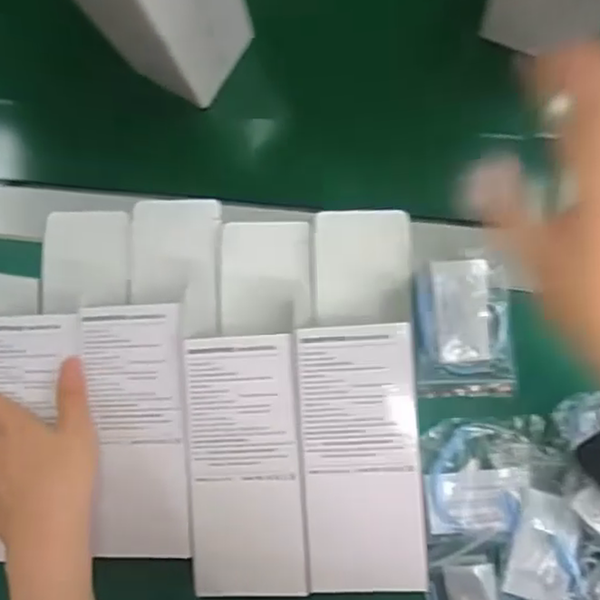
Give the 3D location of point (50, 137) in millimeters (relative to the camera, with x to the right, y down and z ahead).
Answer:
(-356, -232, 950)

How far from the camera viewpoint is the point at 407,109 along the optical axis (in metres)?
0.725

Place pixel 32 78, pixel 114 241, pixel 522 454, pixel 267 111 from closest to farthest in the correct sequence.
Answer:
pixel 522 454, pixel 114 241, pixel 267 111, pixel 32 78

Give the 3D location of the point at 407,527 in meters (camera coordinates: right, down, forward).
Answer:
(0.065, 0.138, 0.404)

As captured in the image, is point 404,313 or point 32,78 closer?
point 404,313

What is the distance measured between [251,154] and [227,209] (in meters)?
0.320

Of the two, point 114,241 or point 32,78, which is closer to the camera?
point 114,241

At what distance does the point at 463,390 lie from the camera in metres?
0.472

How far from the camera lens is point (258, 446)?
1.370 feet

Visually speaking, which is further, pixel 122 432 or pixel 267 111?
pixel 267 111

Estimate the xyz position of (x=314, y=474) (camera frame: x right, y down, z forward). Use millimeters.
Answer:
(9, 107, 410)

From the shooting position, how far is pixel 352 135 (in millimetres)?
759

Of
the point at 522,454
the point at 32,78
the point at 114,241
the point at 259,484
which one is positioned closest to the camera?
the point at 259,484

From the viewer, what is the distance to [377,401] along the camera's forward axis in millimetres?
413

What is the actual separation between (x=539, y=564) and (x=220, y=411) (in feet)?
0.755

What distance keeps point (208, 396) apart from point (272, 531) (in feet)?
0.305

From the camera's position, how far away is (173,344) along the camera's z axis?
429mm

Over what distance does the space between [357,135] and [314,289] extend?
0.326m

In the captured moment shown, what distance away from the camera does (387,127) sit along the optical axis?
2.428ft

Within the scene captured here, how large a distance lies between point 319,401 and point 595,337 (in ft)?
0.533

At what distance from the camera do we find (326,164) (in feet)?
2.574

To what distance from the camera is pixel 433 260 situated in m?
0.479

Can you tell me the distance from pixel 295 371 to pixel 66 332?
0.155 meters
